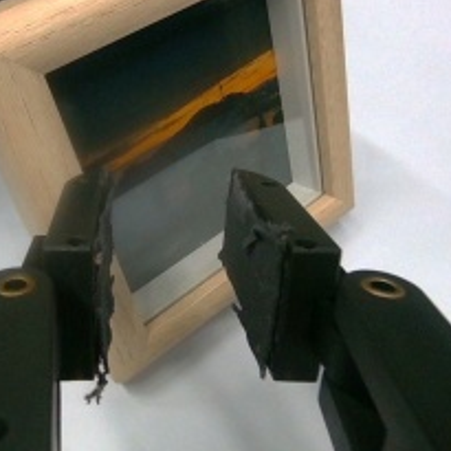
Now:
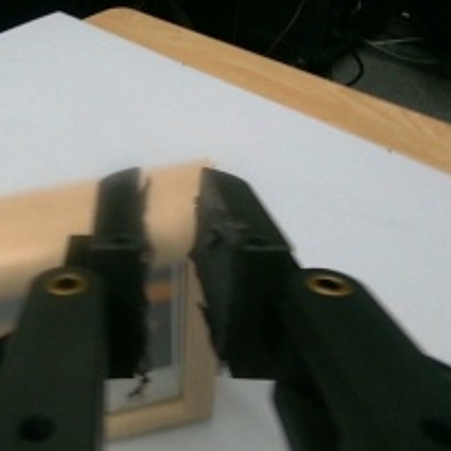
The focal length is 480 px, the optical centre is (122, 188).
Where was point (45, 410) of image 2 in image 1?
on the gripper
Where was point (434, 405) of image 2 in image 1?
on the gripper
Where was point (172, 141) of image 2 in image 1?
hidden
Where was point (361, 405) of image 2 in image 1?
on the gripper
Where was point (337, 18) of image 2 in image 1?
out of view
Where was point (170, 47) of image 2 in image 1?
out of view
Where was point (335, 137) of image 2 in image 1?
out of view
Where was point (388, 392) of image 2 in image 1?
on the gripper
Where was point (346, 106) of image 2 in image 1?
out of view
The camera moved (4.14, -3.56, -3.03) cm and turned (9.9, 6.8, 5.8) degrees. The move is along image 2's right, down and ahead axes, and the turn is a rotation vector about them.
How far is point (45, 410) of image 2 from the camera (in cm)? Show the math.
Match in image 1: it moves with the camera, so can't triangulate
Depth by eye ≈ 5.0 cm
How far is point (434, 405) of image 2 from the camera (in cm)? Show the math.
Match in image 1: it moves with the camera, so can't triangulate
Depth by eye ≈ 5.2 cm
